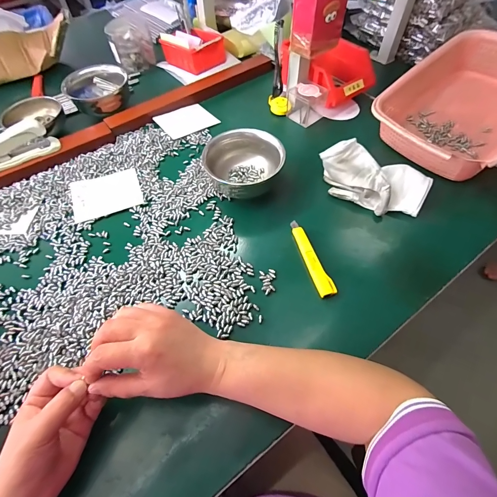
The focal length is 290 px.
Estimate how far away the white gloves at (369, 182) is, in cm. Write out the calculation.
Edges: (319, 154), (422, 205)
Real span across the view ≈ 18.1 cm
Span in the image = √((422 − 319)² + (205 − 154)²) = 115 px
Distance = focal length × real span ÷ span in the image = 290 × 18.1 ÷ 115 = 45.6 cm
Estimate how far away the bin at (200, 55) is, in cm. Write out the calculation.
Edges: (162, 50), (226, 50)
Real span across the view ≈ 14.9 cm
Span in the image = 226 − 162 = 64 px
Distance = focal length × real span ÷ span in the image = 290 × 14.9 ÷ 64 = 67.5 cm
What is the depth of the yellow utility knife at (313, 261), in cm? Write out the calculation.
Edges: (292, 221), (330, 296)
Real span across the view ≈ 11.8 cm
Span in the image = √((330 − 292)² + (296 − 221)²) = 84 px
Distance = focal length × real span ÷ span in the image = 290 × 11.8 ÷ 84 = 40.7 cm
